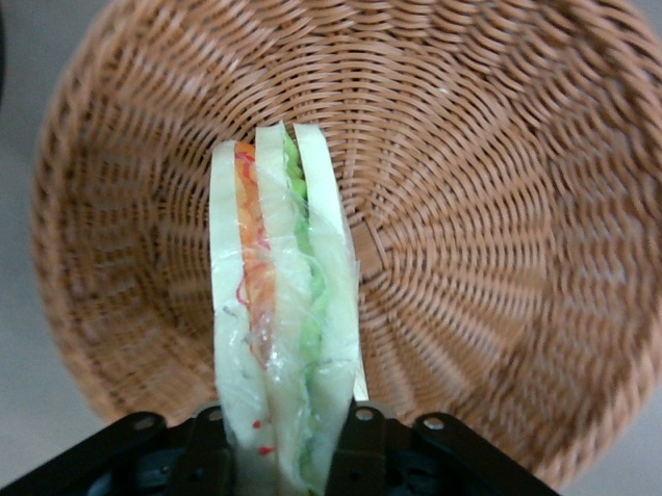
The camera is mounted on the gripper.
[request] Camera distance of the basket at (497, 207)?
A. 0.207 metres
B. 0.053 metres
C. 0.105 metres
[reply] A.
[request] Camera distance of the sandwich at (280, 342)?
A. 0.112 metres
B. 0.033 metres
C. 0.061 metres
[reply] A.
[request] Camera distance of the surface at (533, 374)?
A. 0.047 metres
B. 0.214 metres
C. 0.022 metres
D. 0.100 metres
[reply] B.
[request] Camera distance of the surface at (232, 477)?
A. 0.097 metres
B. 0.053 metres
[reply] A.
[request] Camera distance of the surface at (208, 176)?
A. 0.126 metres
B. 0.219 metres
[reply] B.
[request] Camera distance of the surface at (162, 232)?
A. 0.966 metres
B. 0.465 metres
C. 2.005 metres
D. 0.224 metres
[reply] D.
